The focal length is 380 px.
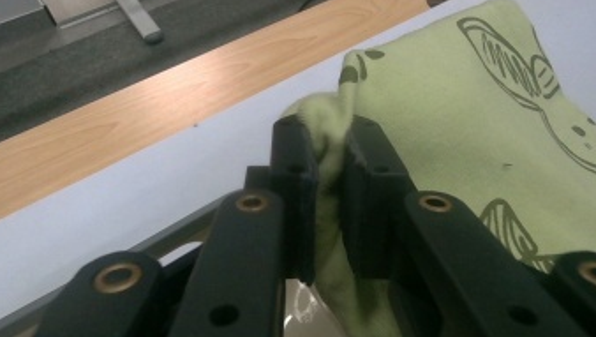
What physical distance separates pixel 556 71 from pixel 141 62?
1302 mm

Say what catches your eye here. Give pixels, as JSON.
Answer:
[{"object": "cloth", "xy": [487, 131]}]

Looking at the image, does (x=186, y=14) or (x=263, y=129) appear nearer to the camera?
(x=263, y=129)

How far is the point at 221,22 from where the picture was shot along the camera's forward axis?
1.504 metres

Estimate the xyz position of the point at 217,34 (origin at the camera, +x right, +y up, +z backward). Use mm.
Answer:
(-303, 505, -1462)

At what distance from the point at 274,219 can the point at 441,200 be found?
3.6cm

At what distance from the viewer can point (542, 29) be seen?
413 millimetres

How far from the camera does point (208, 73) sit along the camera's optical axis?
0.394 m

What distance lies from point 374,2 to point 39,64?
133.0 cm

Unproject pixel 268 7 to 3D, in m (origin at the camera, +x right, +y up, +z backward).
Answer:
(-0.117, 0.647, -1.569)

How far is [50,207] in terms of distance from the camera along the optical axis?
279 millimetres

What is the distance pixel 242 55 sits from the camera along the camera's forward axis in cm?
41.0

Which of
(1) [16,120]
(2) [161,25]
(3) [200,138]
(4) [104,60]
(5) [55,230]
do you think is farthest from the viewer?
(2) [161,25]

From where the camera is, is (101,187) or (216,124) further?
(216,124)

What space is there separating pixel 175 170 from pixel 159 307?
247 millimetres

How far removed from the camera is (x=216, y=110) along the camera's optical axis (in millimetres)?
366

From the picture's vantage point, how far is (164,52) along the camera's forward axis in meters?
1.397

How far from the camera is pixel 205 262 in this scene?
2.51 inches
